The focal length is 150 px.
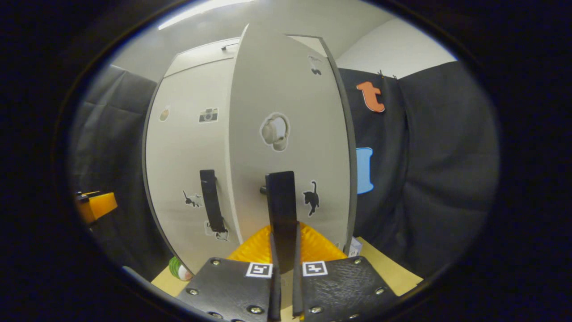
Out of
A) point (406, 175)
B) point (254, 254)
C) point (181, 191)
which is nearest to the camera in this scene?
point (254, 254)

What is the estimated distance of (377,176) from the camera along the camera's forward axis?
0.835 metres

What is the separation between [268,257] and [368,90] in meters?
1.173

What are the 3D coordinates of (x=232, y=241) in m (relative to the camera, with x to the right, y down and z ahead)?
(-0.123, 0.198, 0.263)

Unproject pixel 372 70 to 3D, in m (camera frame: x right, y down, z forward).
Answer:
(0.756, -0.937, 0.817)

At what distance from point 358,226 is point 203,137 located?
1.119 metres

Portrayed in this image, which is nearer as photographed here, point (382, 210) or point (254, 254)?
point (254, 254)

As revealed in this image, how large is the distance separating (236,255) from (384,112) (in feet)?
3.757

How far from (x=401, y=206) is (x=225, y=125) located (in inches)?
51.01

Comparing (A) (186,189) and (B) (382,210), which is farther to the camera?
(B) (382,210)

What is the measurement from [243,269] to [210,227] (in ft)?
0.849

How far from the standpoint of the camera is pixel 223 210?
0.258 meters

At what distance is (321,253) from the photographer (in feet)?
0.275

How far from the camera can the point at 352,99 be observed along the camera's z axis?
32.13 inches

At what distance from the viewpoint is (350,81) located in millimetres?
806

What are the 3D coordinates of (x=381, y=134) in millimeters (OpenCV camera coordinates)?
(657, -236, 811)

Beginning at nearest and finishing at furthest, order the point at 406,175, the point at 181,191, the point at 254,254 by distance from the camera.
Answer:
the point at 254,254 → the point at 181,191 → the point at 406,175

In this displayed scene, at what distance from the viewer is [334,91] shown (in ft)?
0.925

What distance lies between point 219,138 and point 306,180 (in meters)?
0.195

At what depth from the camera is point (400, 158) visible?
0.803 metres

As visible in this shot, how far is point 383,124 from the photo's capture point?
2.641ft

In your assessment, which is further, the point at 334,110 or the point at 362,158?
the point at 362,158

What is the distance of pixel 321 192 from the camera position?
0.886 feet
